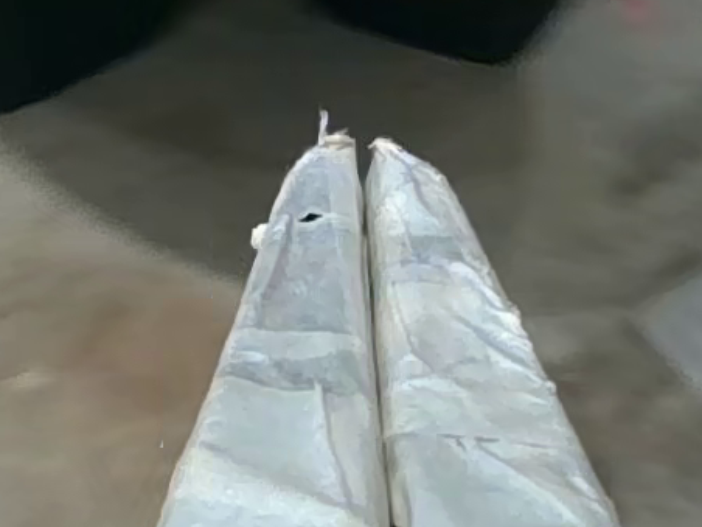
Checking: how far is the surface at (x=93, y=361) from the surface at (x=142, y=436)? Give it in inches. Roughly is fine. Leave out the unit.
3

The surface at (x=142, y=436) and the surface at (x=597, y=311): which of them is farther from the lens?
surface at (x=597, y=311)

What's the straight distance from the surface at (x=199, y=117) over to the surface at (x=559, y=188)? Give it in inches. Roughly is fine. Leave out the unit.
14

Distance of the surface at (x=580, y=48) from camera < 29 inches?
No.

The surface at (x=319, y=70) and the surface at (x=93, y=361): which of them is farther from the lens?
surface at (x=319, y=70)

